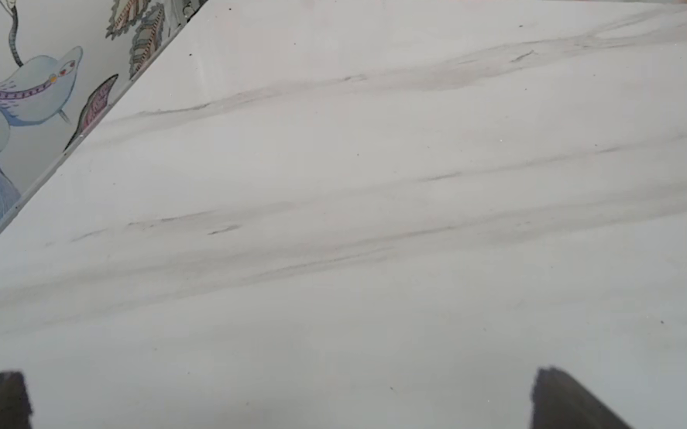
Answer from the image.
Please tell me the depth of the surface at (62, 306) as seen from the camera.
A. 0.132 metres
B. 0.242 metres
B. 0.242 metres
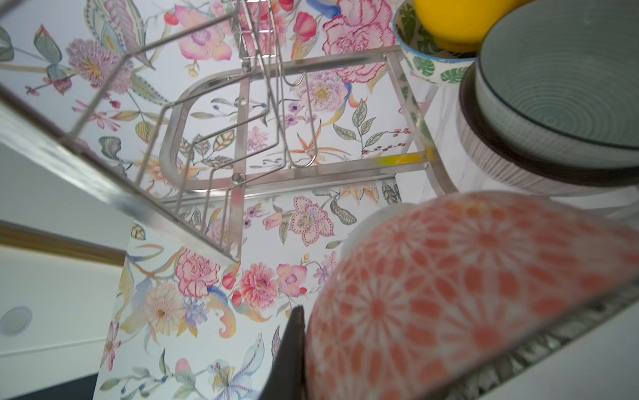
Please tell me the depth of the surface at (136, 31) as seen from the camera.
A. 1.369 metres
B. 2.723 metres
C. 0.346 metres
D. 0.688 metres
C. 0.346 metres
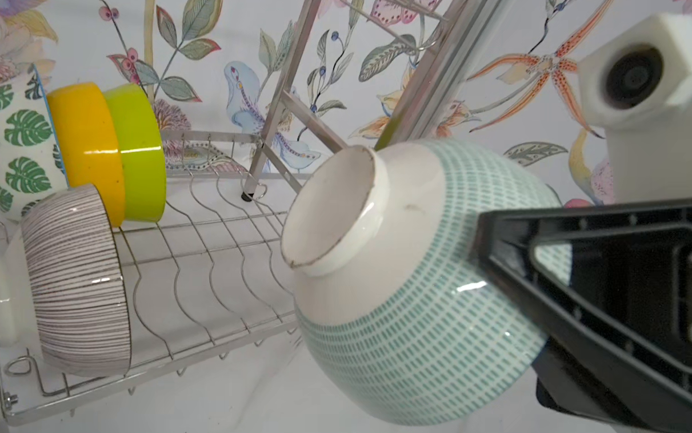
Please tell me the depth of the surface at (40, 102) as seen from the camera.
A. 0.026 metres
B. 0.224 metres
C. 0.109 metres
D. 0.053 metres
B. 0.224 metres
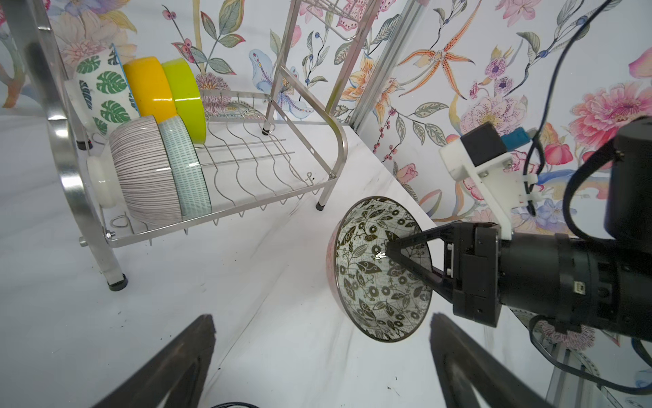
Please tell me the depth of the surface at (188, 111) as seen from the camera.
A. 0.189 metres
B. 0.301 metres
B. 0.301 metres
